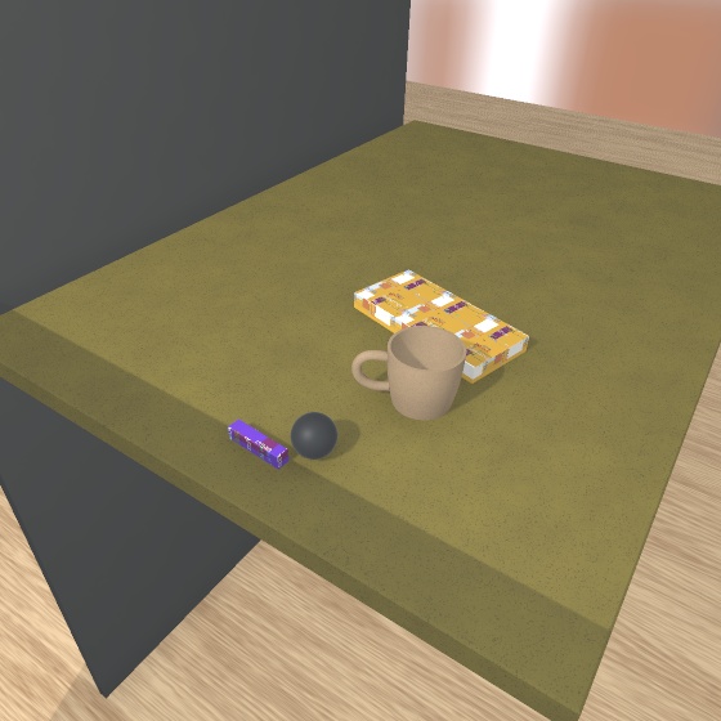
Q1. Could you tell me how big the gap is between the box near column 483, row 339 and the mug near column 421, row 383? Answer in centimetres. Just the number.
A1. 2.4

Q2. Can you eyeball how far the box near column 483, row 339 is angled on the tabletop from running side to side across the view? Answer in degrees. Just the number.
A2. 49

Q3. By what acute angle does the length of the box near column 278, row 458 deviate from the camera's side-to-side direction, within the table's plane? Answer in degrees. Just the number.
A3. 38

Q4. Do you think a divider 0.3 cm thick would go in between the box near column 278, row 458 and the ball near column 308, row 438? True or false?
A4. true

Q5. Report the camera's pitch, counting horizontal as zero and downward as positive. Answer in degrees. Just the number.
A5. 37

